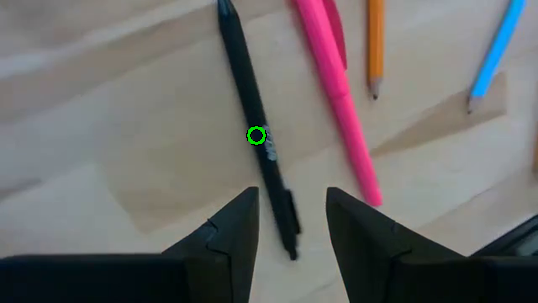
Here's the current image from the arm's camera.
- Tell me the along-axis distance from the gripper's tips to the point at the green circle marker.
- Roughly 0.037 meters
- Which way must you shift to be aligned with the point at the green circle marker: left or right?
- Left
